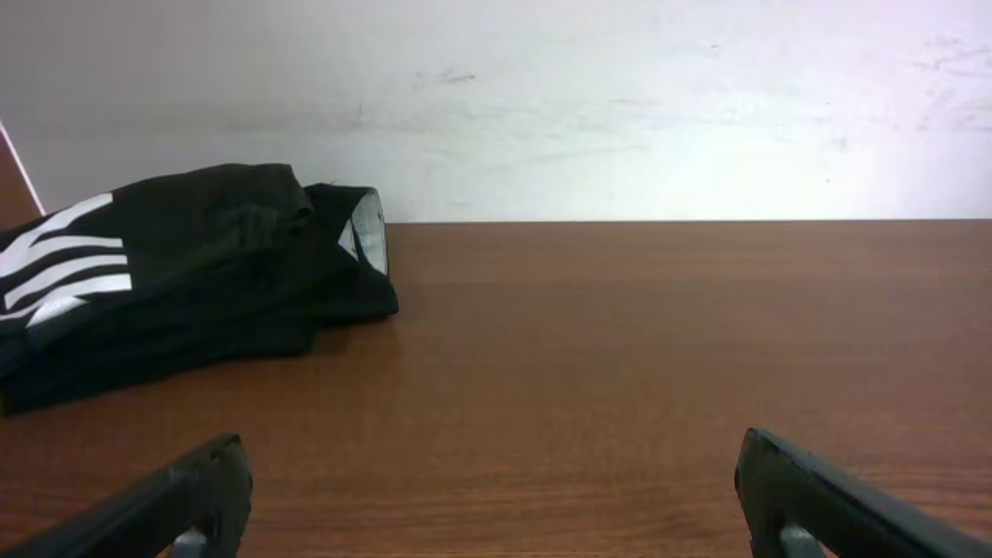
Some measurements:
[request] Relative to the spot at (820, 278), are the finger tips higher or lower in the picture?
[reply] lower
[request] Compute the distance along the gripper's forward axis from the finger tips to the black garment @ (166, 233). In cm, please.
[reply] 30.8 cm
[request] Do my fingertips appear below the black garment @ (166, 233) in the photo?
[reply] yes
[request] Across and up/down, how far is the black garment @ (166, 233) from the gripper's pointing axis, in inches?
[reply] left 10.6 in / down 2.8 in
